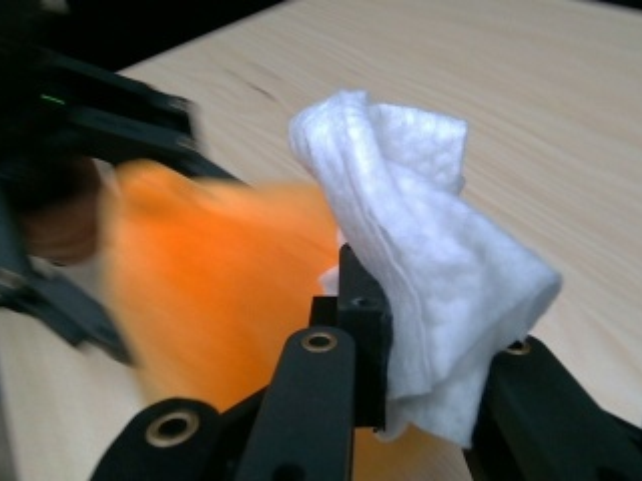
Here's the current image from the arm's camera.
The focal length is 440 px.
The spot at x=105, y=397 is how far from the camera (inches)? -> Looks like 9.0in.
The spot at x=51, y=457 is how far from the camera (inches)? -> Looks like 8.4in.
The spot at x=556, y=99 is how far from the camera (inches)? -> Looks like 13.1in.
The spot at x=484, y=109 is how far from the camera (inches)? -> Looks like 13.4in.
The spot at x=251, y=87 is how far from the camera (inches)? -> Looks like 16.8in.
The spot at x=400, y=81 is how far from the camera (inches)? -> Looks like 15.3in.
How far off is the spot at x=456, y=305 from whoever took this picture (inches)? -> Roughly 2.6in.
